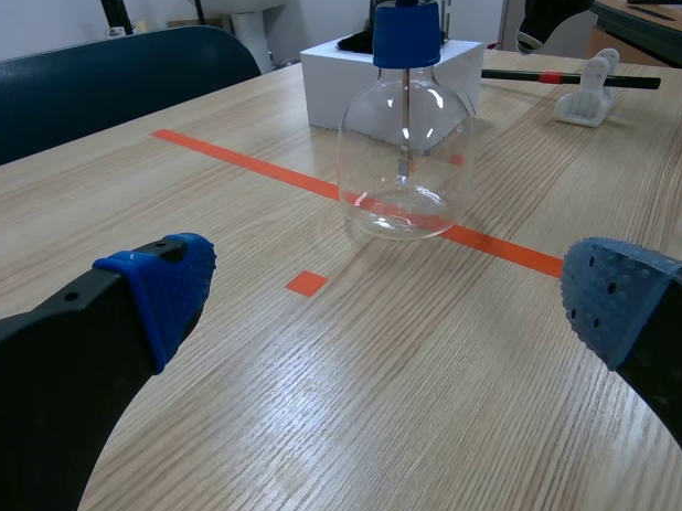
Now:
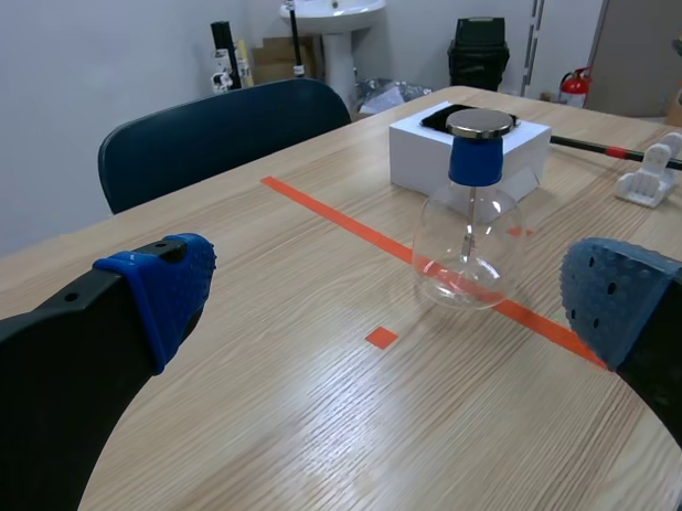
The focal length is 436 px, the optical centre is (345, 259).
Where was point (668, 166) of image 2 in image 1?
[605, 83]
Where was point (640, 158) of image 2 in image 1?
[577, 79]
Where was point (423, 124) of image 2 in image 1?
[340, 47]
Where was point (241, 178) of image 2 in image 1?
[127, 133]
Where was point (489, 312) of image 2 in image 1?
[439, 241]
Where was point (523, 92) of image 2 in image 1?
hidden
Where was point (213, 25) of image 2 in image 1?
[103, 0]
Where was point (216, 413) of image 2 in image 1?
hidden
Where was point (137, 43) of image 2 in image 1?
[8, 17]
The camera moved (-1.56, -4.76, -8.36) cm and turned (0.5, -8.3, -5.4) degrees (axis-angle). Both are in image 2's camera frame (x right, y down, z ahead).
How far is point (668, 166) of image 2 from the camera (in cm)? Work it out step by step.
Match in image 1: (605, 83)
Lens distortion: small
Corrected for the turn = (605, 83) rotated by (-0.5, 8.3, 5.4) degrees = (716, 99)
Shift in y = 99 - 166 = -67 px
Pixels from centre = 99 - 259 = -160 px
Depth = (focal length · move down - pixels from centre · move ahead) / shift = (436 · (-4.76) - (-160) · (-8.36)) / (-67) = (-2075.36 - 1337.6) / (-67) = -3412.96 / (-67) = 50.9 cm
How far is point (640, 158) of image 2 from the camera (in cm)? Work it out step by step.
Match in image 1: (577, 79)
Lens distortion: small
Corrected for the turn = (577, 79) rotated by (-0.5, 8.3, 5.4) degrees = (682, 94)
Shift in y = 94 - 158 = -64 px
Pixels from centre = 94 - 259 = -165 px
Depth = (focal length · move down - pixels from centre · move ahead) / shift = (436 · (-4.76) - (-165) · (-8.36)) / (-64) = (-2075.36 - 1379.4) / (-64) = -3454.76 / (-64) = 54.0 cm
